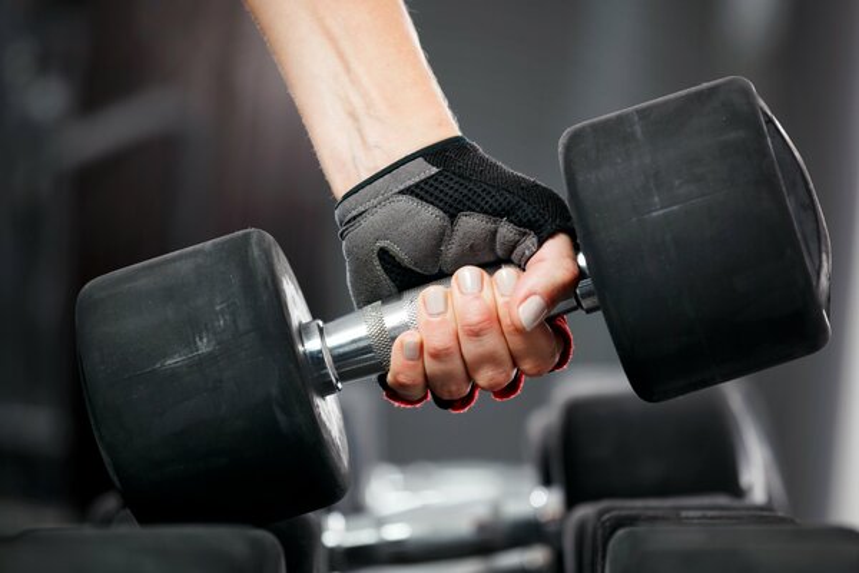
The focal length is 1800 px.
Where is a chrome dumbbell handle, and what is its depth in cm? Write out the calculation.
Location: (381, 330)
Edges: (304, 353), (590, 281)
Apparent size = sqrt((590 - 304)^2 + (353 - 281)^2) = 295 px
Physical size: about 13.3 cm
Depth = focal length * physical size / apparent size = 1800 * 13.3 / 295 = 81.2 cm
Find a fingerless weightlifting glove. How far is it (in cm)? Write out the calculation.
Location: (444, 231)
Edges: (341, 237), (570, 222)
Apparent size = sqrt((570 - 341)^2 + (237 - 222)^2) = 229 px
Physical size: about 10.5 cm
Depth = focal length * physical size / apparent size = 1800 * 10.5 / 229 = 82.5 cm
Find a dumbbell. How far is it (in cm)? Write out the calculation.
Location: (277, 371)
Edges: (93, 423), (815, 205)
Apparent size = sqrt((815 - 93)^2 + (423 - 205)^2) = 754 px
Physical size: about 32.1 cm
Depth = focal length * physical size / apparent size = 1800 * 32.1 / 754 = 76.6 cm
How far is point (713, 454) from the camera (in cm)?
106.6
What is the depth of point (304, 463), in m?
0.78
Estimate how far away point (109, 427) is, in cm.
78.0
